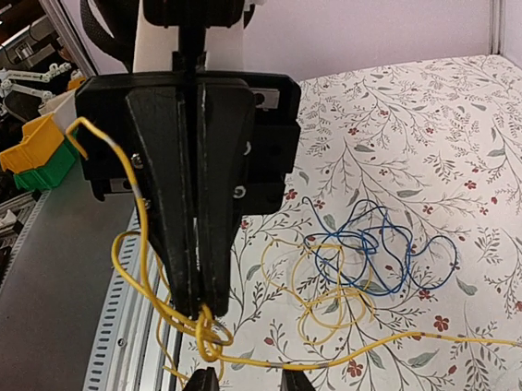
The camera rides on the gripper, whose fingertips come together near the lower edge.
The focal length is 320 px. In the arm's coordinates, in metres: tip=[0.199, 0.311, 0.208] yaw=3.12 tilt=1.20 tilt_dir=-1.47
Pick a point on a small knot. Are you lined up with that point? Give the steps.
Small knot: pixel (209, 326)
Where the gripper would land, going straight down: (246, 380)
Offset right in the picture ≈ -0.001 m
Offset up in the picture ≈ 0.008 m
Picture right, in the arm's axes = (cos(yaw), sin(yaw)) = (cos(3.12), sin(3.12)) = (-1.000, 0.022)
Picture up, in the arm's axes = (-sin(yaw), cos(yaw)) = (-0.022, -1.000)
Move = offset right × picture right + offset up × picture up = -0.001 × (-1.000, 0.022) + 0.008 × (-0.022, -1.000) = (0.001, -0.008) m
Goal = tip + move = (0.199, 0.311) + (0.001, -0.008) = (0.200, 0.303) m
Length of the move = √(0.001² + (-0.008)²) = 0.008 m
Lined up (within 0.02 m)? 0.008 < 0.02, so yes
